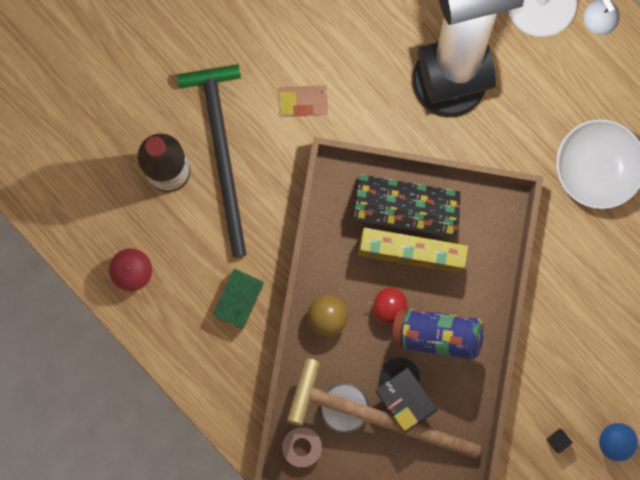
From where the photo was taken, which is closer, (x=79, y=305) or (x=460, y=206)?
(x=460, y=206)

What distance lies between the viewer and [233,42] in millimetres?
2796

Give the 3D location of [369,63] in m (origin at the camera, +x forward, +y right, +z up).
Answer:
(2.798, 0.088, 0.312)

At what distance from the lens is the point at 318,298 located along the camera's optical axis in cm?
271.1

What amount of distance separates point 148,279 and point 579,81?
835 mm

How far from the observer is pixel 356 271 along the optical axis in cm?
276.2

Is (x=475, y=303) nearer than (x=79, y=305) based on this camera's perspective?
Yes

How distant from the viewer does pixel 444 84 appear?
2629mm

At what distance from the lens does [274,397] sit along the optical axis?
2.668 metres

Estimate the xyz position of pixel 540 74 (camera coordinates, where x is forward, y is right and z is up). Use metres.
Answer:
(2.803, 0.391, 0.293)

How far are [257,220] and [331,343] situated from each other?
0.251 meters

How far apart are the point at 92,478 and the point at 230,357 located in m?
0.935

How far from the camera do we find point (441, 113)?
9.059 feet

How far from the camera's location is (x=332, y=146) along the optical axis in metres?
2.712

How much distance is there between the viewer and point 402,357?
2.750 m

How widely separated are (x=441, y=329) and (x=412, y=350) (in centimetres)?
7.2
